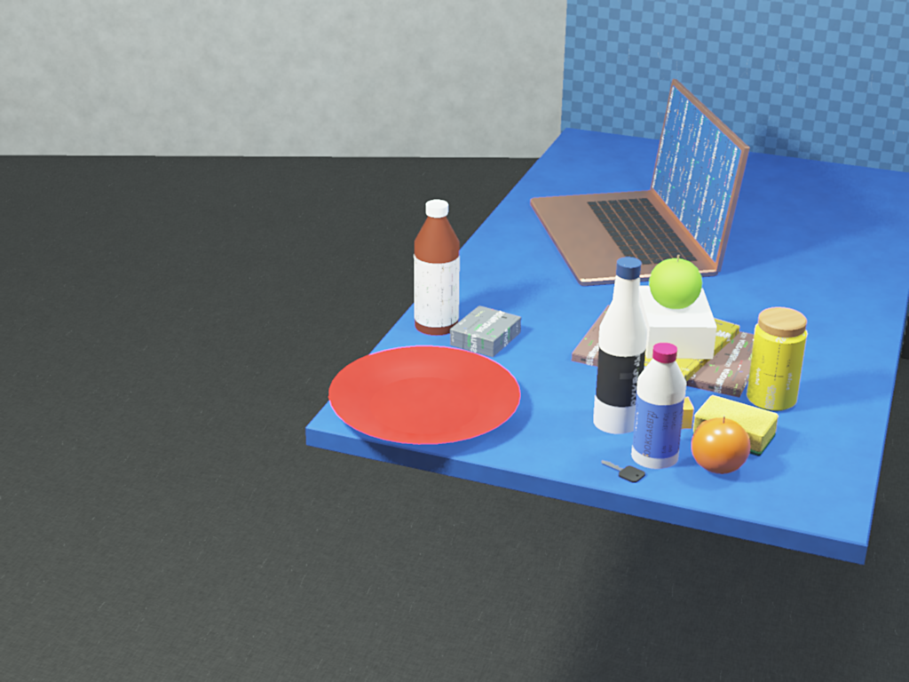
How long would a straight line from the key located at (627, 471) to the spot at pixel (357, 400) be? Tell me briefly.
Straight line: 0.4m.
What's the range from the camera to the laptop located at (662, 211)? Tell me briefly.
2.4m or so.
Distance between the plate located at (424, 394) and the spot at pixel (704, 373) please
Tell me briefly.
Around 0.4m, point to point.
